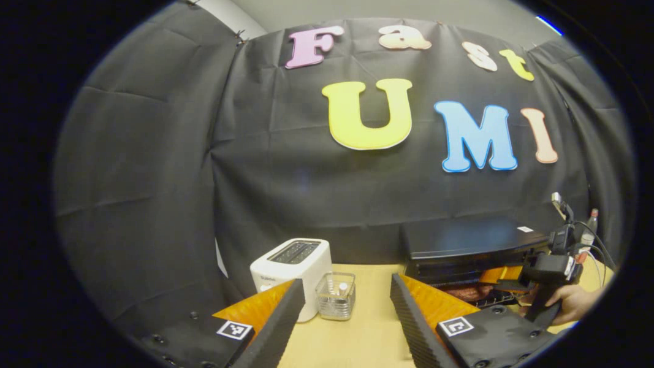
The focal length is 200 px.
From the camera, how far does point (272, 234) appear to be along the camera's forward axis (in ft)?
2.41

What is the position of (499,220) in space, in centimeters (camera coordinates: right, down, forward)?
(50.3, 11.8, 40.0)

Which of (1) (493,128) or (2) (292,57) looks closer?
(1) (493,128)

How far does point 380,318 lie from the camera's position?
344mm

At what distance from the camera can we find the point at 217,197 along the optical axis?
0.71m

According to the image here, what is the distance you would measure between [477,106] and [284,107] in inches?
32.27

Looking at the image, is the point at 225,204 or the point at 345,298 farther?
the point at 225,204

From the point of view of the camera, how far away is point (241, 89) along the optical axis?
782mm

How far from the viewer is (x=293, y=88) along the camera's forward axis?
75.2cm

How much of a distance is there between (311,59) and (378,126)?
0.51 m

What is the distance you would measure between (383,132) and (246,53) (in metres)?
0.94

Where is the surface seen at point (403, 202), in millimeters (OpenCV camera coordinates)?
(267, 71, 643)

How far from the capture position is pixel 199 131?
66.0cm

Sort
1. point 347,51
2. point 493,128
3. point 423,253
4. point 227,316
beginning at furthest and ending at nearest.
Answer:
point 347,51 → point 493,128 → point 423,253 → point 227,316

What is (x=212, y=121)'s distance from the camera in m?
0.73

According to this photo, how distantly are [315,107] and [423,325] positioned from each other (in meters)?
0.80

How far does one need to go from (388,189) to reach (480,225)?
33.8cm

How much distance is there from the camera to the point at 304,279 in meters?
0.34

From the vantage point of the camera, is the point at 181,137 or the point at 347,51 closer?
the point at 181,137

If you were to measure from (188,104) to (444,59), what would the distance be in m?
1.16

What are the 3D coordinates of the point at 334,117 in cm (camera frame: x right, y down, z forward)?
(2.5, -28.6, 70.4)

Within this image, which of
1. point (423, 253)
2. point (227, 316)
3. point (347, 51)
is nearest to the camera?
point (227, 316)

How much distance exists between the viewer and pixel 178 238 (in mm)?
527
